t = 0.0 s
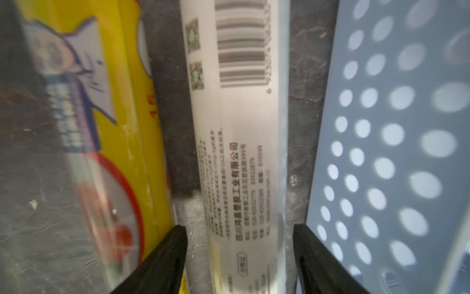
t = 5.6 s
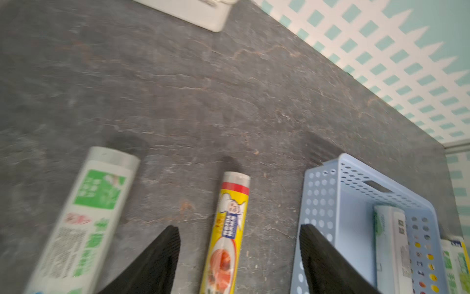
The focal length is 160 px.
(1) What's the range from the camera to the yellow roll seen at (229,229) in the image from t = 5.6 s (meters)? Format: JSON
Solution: {"estimate_m": 0.207}
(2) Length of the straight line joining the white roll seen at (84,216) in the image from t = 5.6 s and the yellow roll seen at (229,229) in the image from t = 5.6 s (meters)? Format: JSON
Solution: {"estimate_m": 0.149}
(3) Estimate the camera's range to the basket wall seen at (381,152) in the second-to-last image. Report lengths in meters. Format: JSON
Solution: {"estimate_m": 0.082}
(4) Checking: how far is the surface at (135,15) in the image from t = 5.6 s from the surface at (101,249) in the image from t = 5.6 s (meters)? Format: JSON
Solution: {"estimate_m": 0.327}
